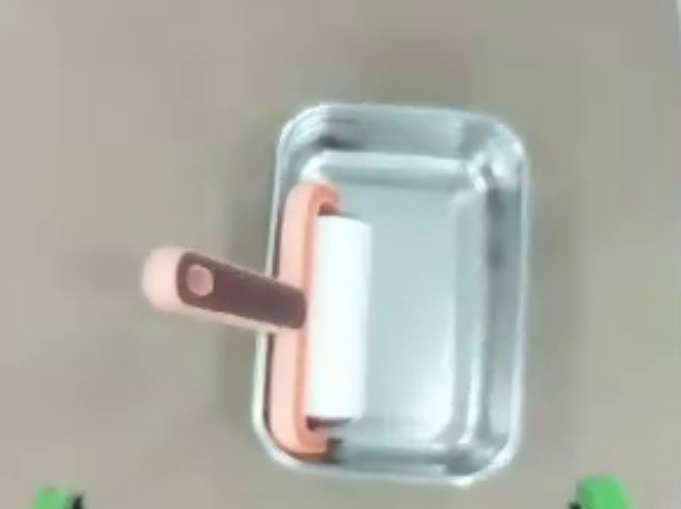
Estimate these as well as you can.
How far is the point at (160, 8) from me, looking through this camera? about 49.1 cm
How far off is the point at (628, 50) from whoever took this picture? about 49.6 cm
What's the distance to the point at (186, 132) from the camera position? about 47.8 cm
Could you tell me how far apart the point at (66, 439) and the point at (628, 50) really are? about 40.3 cm
